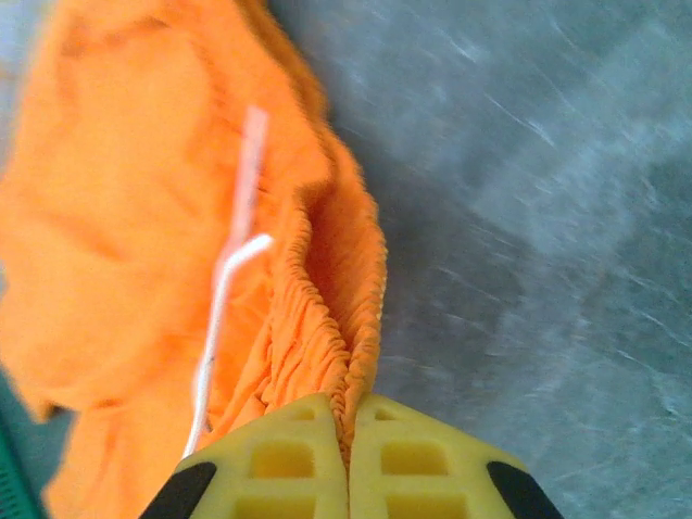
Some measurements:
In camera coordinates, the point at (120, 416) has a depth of 33.6 cm.
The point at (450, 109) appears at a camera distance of 16.6 cm.
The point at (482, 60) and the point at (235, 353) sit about 18.8 cm from each other.
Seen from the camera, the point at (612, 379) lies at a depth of 14.4 cm.
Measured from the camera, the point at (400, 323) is 19.1 cm away.
